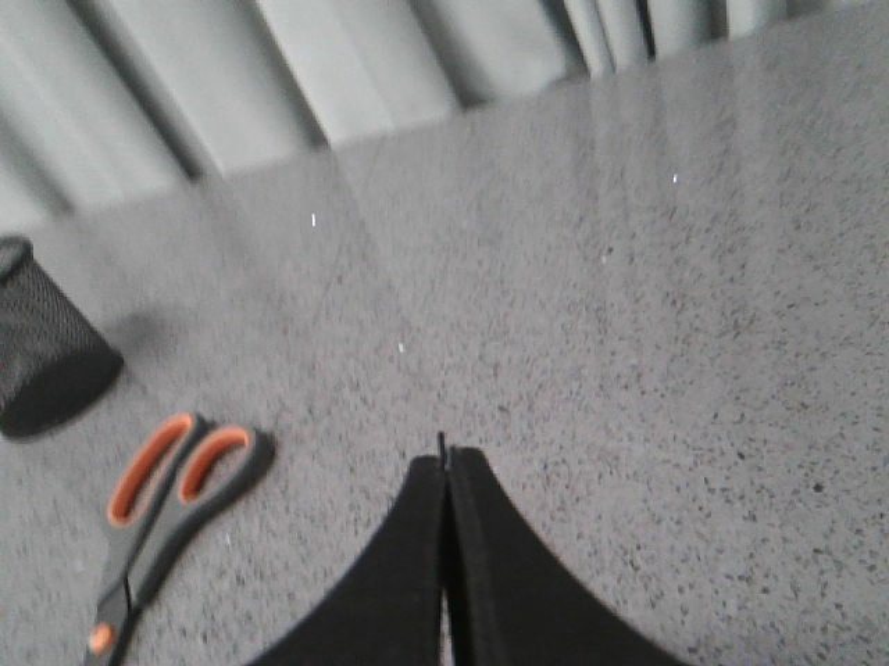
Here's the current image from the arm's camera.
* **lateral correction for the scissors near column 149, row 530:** Left.
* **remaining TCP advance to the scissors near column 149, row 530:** 15.9 cm.
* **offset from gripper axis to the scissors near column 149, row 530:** Left 13.4 cm and down 12.7 cm.
